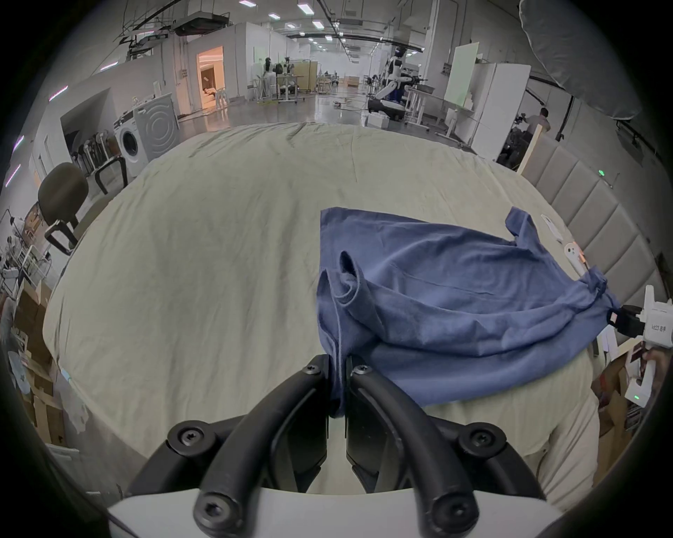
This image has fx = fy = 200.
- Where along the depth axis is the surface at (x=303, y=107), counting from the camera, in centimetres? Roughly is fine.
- 334 centimetres
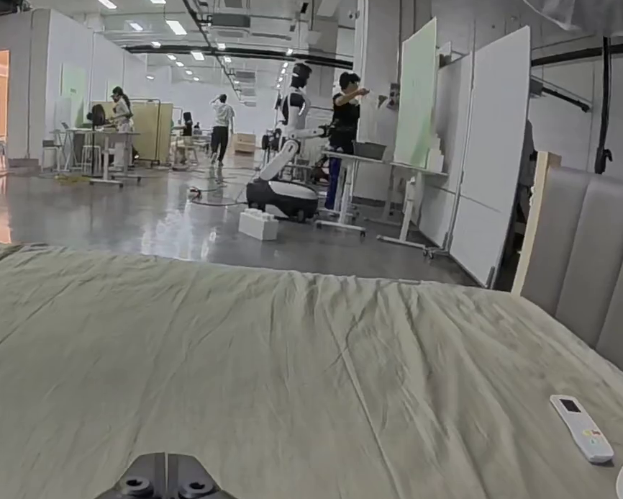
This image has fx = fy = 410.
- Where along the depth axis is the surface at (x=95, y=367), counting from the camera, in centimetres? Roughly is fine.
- 43 centimetres
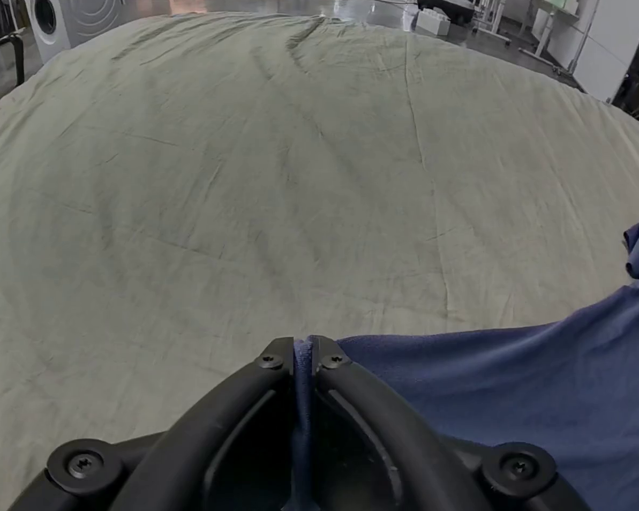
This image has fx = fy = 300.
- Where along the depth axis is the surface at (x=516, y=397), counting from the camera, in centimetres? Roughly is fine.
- 16 centimetres
